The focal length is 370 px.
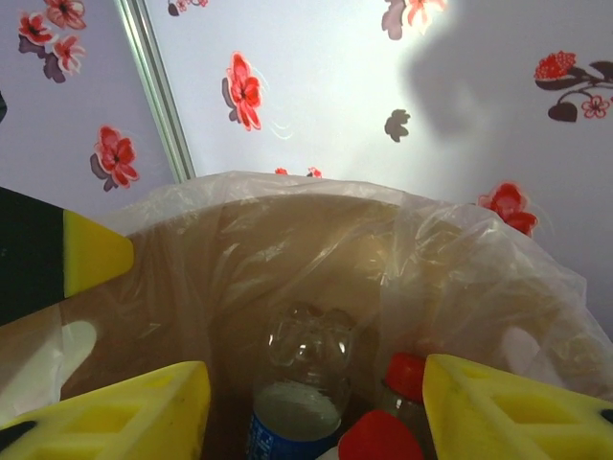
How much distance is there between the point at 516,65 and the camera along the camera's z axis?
36.3 cm

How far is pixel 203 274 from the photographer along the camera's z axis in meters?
0.225

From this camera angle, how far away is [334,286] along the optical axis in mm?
230

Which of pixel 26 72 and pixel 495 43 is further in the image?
pixel 26 72

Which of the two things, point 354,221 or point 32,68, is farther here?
point 32,68

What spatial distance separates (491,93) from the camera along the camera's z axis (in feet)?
1.273

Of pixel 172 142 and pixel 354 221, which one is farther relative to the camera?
pixel 172 142

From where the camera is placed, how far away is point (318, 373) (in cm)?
23.4

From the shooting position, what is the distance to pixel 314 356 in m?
0.235

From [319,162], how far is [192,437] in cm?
51.8

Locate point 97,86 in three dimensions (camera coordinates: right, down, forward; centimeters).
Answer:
(-35.8, -24.3, 62.4)

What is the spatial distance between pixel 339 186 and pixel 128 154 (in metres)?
0.624

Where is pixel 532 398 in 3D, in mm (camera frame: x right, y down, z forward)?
(42, 32, 70)

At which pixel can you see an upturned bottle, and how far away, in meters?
[302, 369], 0.235 meters

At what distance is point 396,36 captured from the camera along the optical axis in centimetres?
41.6

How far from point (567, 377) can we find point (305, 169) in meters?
0.510

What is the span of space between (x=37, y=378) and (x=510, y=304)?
0.664 feet

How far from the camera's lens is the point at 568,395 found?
0.068 m
